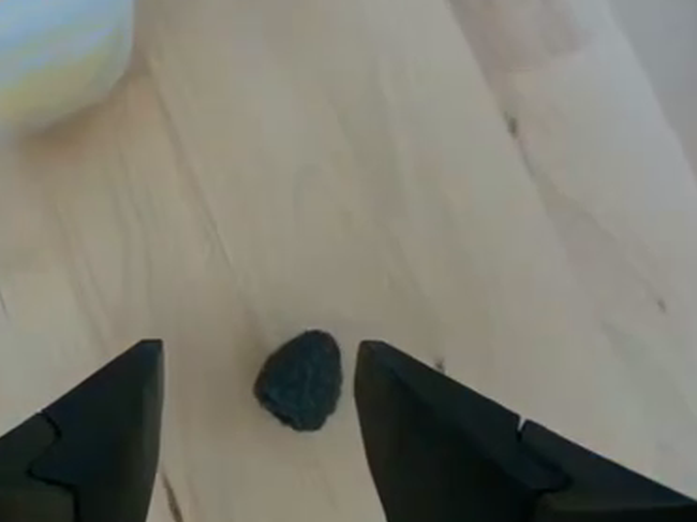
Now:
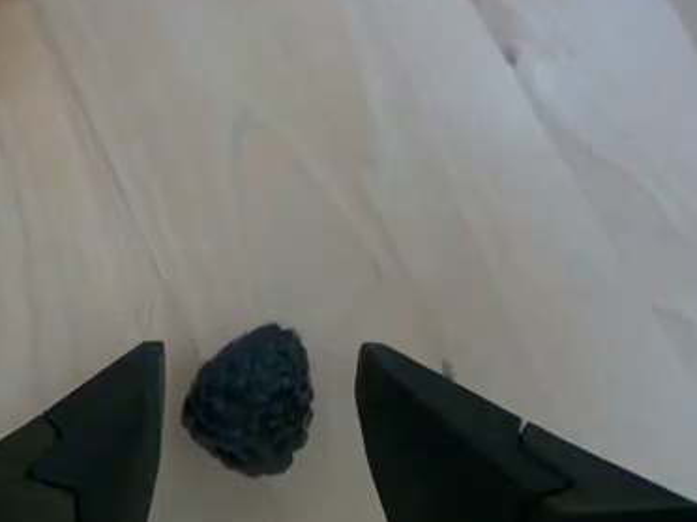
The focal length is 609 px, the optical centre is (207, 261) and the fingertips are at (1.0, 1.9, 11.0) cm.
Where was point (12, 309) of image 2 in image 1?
[137, 307]
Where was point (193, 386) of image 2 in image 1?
[262, 370]
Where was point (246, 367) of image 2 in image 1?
[299, 359]
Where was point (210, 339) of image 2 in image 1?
[274, 337]
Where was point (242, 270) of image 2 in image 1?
[298, 286]
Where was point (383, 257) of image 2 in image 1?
[401, 278]
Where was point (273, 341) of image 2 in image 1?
[315, 341]
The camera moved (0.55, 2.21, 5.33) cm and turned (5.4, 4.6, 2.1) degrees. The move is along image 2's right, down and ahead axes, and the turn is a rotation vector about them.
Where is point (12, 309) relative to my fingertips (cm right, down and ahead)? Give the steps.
Same point in image 1: (137, 307)
Lens distortion: small
With the camera's turn undone = (137, 307) rotated by (-5.4, -4.6, -2.1) degrees = (89, 370)
Parallax in x = 89 - 12 = 77 px
Pixels from centre = 89 - 207 = -118 px
Depth = (focal length · move right - pixels from centre · move ahead) / parallax = (609 · 0.55 - (-118) · 5.33) / 77 = (334.95 - (-628.94)) / 77 = 963.89 / 77 = 12.5 cm
Right of the camera = (x - centre x) · depth / focal length = (12 - 207) · 12.5 / 609 = -4.0 cm
Down from the camera = (y - centre y) · depth / focal length = (309 - 261) · 12.5 / 609 = 1.0 cm
From the fingertips = (right, down, depth) - fingertips = (-4.0, 1.0, 12.5) - (1.0, 1.9, 11.0) = (-5.0, -0.9, 1.5) cm
If I closed now, would that point be between the fingertips? no
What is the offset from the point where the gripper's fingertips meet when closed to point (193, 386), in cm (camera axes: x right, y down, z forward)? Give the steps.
Same point in image 1: (262, 370)
Lens distortion: small
With the camera's turn undone = (262, 370) rotated by (-5.4, -4.6, -2.1) degrees = (219, 429)
Parallax in y = 429 - 386 = 43 px
Pixels from centre = 429 - 261 = 168 px
Depth = (focal length · move down - pixels from centre · move ahead) / parallax = (609 · 2.21 - 168 · 5.33) / 43 = (1345.89 - 895.44) / 43 = 450.45 / 43 = 10.5 cm
Right of the camera = (x - centre x) · depth / focal length = (193 - 207) · 10.5 / 609 = -0.2 cm
Down from the camera = (y - centre y) · depth / focal length = (386 - 261) · 10.5 / 609 = 2.2 cm
From the fingertips = (right, down, depth) - fingertips = (-0.2, 2.2, 10.5) - (1.0, 1.9, 11.0) = (-1.2, 0.3, -0.5) cm
If I closed now, would that point be between the fingertips? yes
